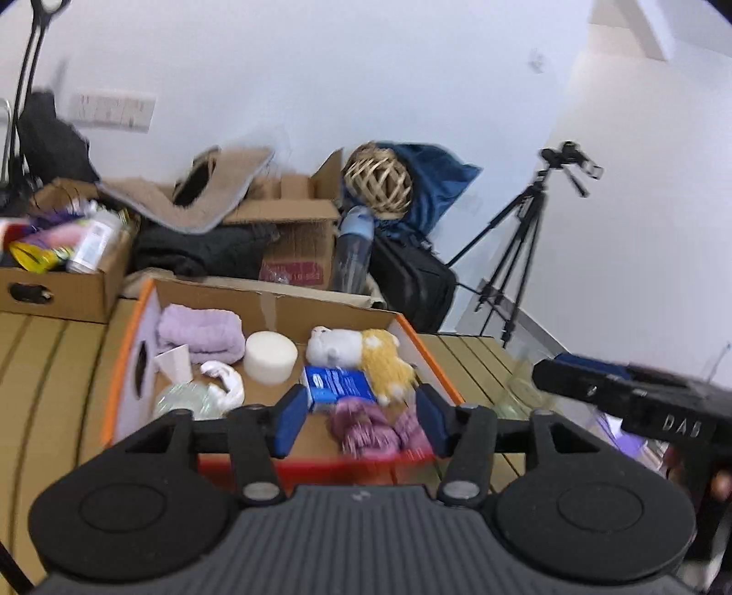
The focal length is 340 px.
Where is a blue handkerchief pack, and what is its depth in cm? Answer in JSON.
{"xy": [340, 385], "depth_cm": 37.0}
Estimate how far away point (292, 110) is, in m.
0.81
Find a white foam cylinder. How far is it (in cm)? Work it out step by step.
Position in the image: (270, 357)
Opposite edges: (244, 355), (295, 362)
Apparent span = √((295 − 244)² + (362 − 355)²) = 51 px
Physical span ≈ 5.8 cm
Distance from the camera = focal length × physical span / apparent span = 340 × 5.8 / 51 = 38.7 cm
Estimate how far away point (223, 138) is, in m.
0.78
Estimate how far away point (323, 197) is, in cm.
73.5
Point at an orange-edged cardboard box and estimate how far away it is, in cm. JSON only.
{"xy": [133, 339], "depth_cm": 25.1}
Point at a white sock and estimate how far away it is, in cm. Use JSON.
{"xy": [227, 380], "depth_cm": 31.8}
